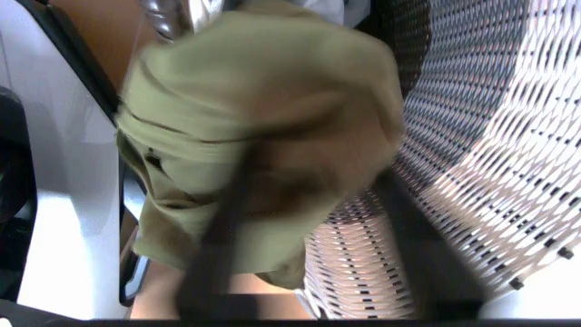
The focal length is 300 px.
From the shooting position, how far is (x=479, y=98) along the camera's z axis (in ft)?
1.160

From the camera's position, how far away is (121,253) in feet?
1.361

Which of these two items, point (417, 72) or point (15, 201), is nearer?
point (15, 201)

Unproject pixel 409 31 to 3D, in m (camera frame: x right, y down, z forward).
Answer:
(0.205, -0.225, 0.492)

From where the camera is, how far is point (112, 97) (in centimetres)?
34.4

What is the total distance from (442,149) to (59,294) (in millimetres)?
566

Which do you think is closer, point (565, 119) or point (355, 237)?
point (565, 119)

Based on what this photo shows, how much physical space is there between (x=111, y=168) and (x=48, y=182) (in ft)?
0.233

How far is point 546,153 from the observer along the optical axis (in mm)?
264

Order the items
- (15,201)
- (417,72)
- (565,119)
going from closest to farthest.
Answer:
(565,119), (15,201), (417,72)

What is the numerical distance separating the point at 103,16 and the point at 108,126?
10.43 inches

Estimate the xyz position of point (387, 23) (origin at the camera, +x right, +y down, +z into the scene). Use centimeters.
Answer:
(18.5, -26.4, 54.5)

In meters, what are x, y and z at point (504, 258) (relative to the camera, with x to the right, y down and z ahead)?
(0.189, 0.082, 0.254)

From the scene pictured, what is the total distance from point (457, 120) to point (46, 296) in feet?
2.010

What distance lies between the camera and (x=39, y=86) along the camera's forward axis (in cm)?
30.7

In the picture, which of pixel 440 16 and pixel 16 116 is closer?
pixel 16 116

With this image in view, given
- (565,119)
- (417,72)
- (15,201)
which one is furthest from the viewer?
(417,72)

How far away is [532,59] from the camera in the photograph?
290mm

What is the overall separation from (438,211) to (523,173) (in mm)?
89

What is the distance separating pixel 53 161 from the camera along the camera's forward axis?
1.115ft

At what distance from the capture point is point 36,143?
32.8 cm

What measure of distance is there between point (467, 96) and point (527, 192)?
0.504 ft

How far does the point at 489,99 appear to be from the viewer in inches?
13.35
